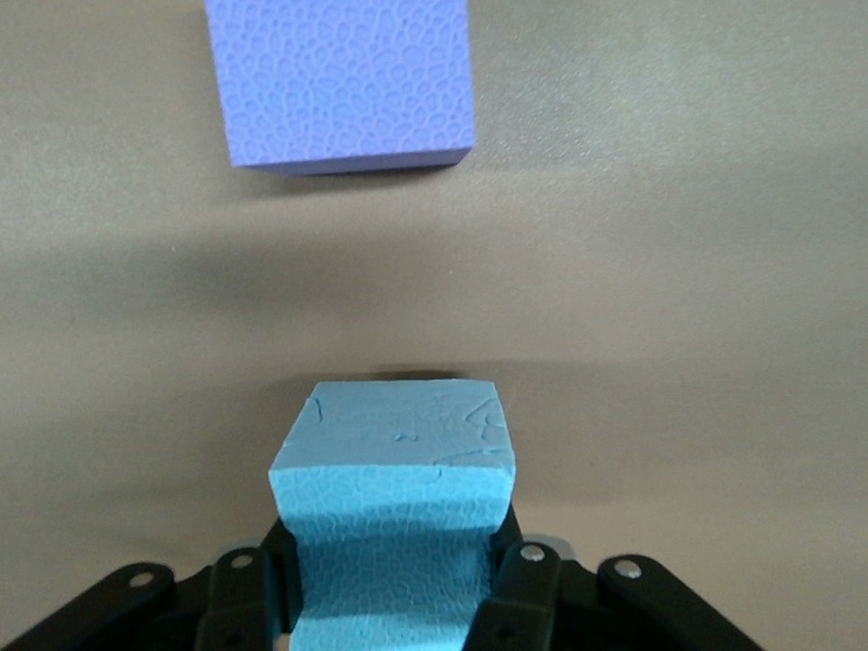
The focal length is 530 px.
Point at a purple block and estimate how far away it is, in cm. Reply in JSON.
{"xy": [341, 84], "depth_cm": 11.6}
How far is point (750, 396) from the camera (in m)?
0.20
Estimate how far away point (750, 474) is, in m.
0.21
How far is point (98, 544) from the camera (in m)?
0.21
